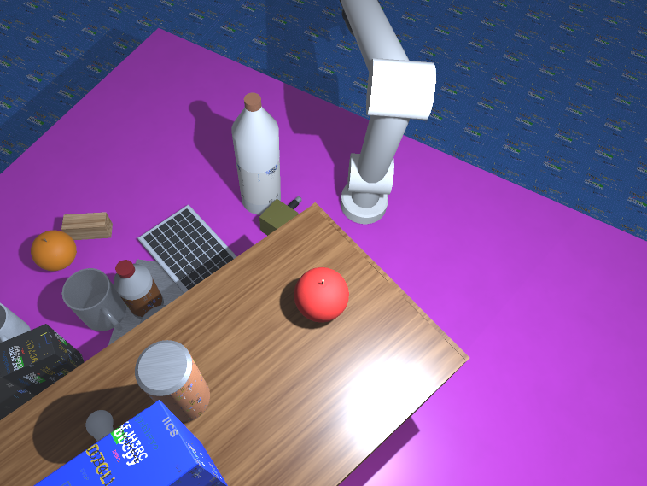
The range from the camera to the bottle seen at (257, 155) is 98.0 cm.
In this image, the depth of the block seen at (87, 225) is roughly 107.0 cm.
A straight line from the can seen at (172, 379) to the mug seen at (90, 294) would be 62.9 cm long.
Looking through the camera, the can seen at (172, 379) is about 48.4 cm away.
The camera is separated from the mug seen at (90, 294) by 102.5 cm.
